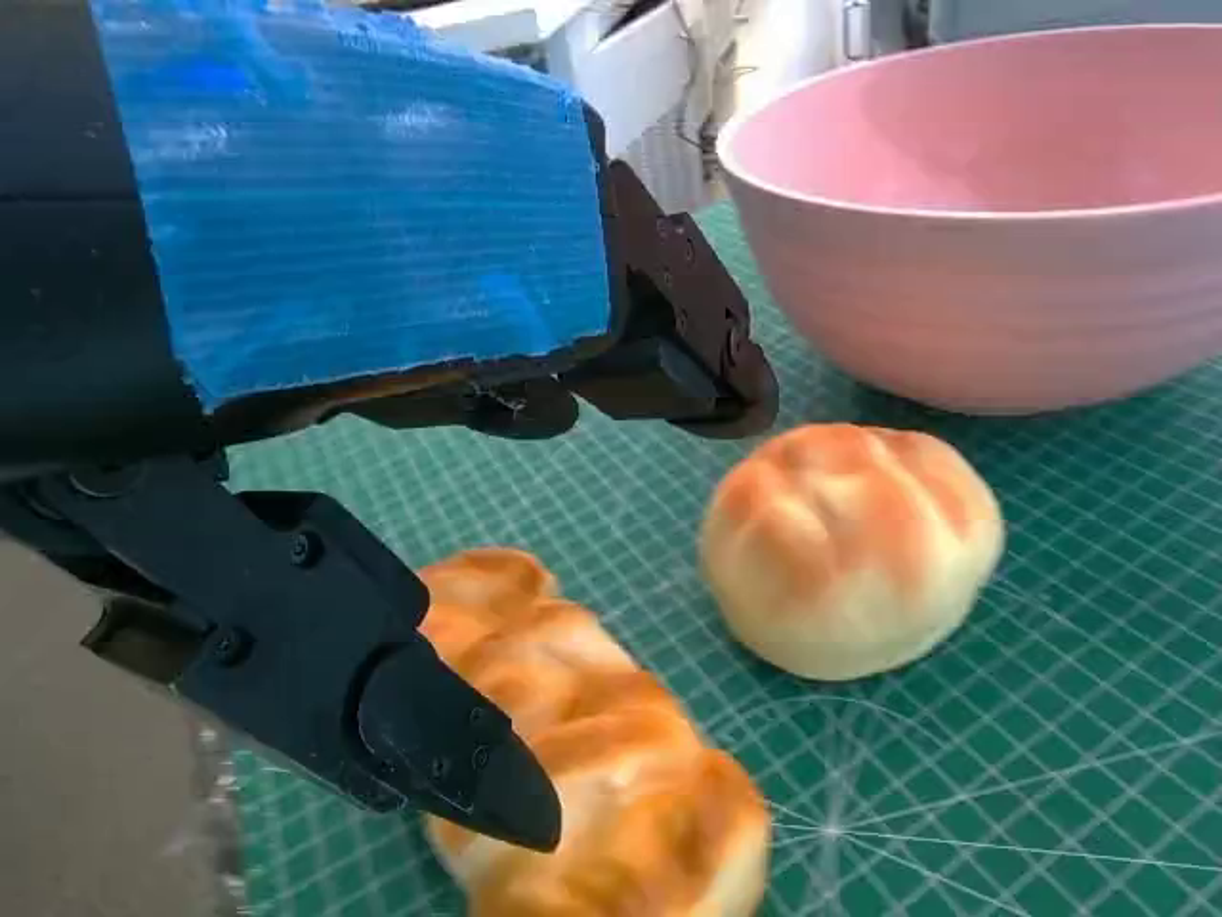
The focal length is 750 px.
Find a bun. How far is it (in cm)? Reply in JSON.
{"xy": [850, 549], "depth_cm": 18.0}
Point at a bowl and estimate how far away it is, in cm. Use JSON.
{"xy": [991, 230], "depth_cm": 18.2}
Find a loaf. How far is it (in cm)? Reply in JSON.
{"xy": [583, 755], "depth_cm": 14.4}
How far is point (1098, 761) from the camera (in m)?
0.169
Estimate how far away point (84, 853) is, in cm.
20.7
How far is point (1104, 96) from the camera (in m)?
0.294
